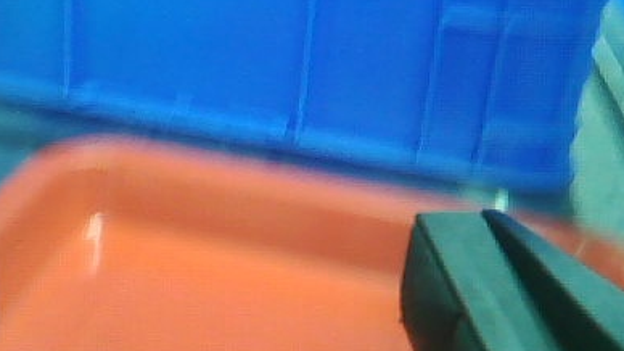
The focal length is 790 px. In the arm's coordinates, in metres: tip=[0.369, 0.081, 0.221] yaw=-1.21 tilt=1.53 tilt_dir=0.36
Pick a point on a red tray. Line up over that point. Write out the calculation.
Red tray: at (216, 295)
Spot straight below the gripper: below the picture
Error right in the picture ≈ 0.015 m
Error up in the picture ≈ 0.149 m
Picture right, in the arm's axes = (cos(yaw), sin(yaw)) = (cos(-1.21), sin(-1.21)) = (0.353, -0.936)
Picture up, in the arm's axes = (-sin(yaw), cos(yaw)) = (0.936, 0.353)
Move = error right · picture right + error up · picture up = 0.015 · (0.353, -0.936) + 0.149 · (0.936, 0.353) = (0.145, 0.039) m
New position = tip + move = (0.369, 0.081) + (0.145, 0.039) = (0.514, 0.120) m
Distance to move = √(0.145² + 0.039²) = 0.150 m
Lined up to begin with (within 0.02 m)? 0.150 ≥ 0.02, so no
